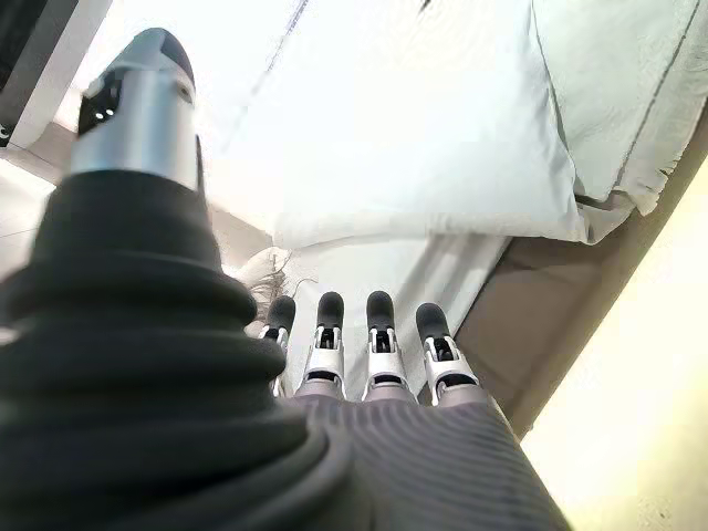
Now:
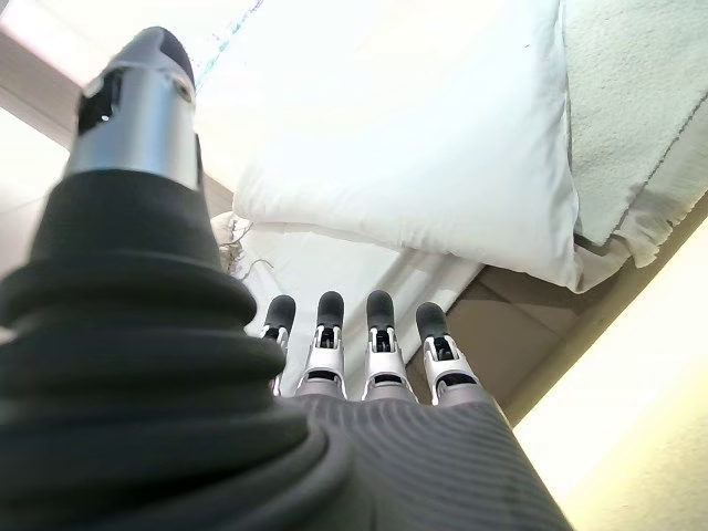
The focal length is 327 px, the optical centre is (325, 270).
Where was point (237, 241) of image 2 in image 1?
[279, 271]
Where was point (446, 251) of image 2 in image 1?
[469, 230]
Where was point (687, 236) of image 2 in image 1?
[688, 182]
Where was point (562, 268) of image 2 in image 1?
[571, 225]
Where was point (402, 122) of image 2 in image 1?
[413, 134]
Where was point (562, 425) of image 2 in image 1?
[611, 382]
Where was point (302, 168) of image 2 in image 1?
[332, 191]
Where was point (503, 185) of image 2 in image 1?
[506, 164]
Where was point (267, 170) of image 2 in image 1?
[301, 200]
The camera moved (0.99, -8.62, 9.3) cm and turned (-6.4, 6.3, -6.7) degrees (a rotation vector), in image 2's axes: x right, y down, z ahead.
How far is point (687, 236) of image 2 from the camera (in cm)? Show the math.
In image 1: (688, 182)
Lens distortion: too large to triangulate
Depth ≈ 47.9 cm
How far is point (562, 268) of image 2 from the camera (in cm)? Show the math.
In image 1: (571, 225)
Lens distortion: small
Corrected for the turn = (571, 225) rotated by (6.4, -6.3, 6.7) degrees = (528, 217)
Shift in y = 217 − 268 = -51 px
Pixels from centre = 217 − 270 = -53 px
Depth = (focal length × move down − pixels from centre × move ahead) / shift = (327 × (-8.62) − (-53) × 9.3) / (-51) = (-2818.74 − (-492.9)) / (-51) = -2325.84 / (-51) = 45.6 cm
